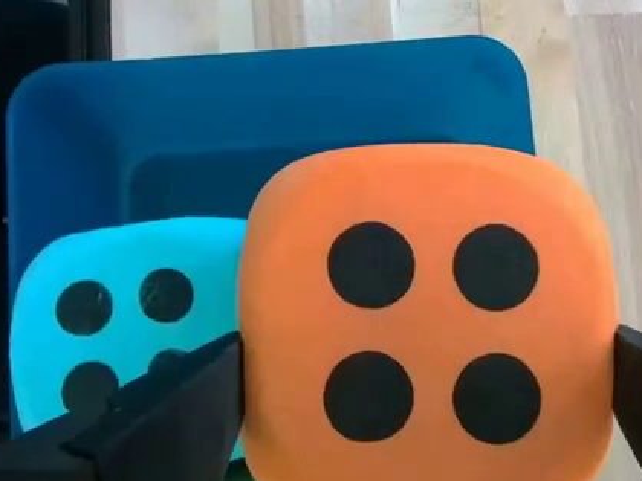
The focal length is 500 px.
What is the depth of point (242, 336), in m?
0.099
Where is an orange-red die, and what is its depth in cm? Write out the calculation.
Position in the image: (427, 336)
Edges: (243, 337), (612, 337)
Span in the image = 612 - 243 = 369 px
Physical span: about 7.2 cm
Depth = focal length * physical span / span in the image = 500 * 7.2 / 369 = 9.8 cm
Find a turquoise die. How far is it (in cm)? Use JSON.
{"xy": [109, 313], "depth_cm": 15.1}
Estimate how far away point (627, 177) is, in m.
0.247
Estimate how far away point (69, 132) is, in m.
0.198
